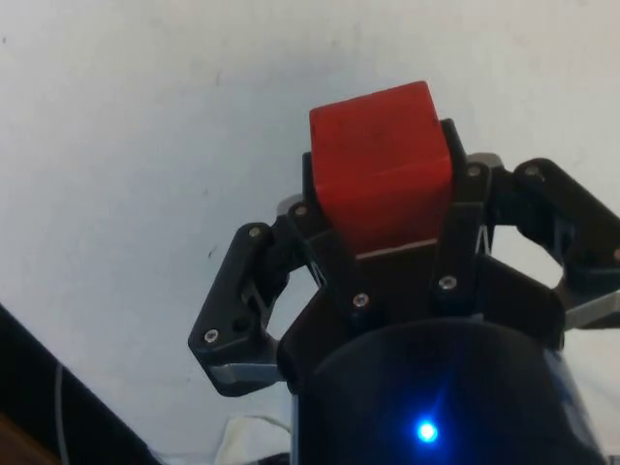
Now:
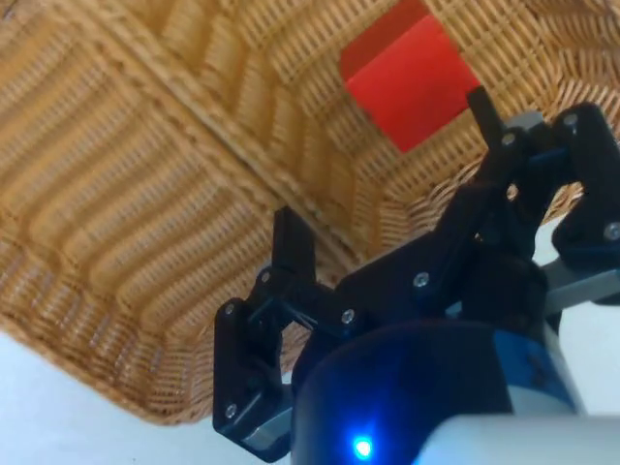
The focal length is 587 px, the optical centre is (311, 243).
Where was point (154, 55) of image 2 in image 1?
out of view
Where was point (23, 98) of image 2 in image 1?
out of view
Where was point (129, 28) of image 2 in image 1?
out of view
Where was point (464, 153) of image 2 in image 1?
out of view
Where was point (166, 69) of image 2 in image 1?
out of view
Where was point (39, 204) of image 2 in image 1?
out of view
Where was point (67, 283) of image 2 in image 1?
out of view
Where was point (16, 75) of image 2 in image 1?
out of view
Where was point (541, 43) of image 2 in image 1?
out of view
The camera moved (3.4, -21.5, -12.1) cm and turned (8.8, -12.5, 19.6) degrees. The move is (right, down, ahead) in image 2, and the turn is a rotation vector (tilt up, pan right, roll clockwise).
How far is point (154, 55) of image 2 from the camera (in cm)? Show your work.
Match in image 1: out of view, so can't triangulate
Depth ≈ 28.3 cm
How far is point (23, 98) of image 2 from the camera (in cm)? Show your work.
Match in image 1: out of view, so can't triangulate
Depth ≈ 34.3 cm
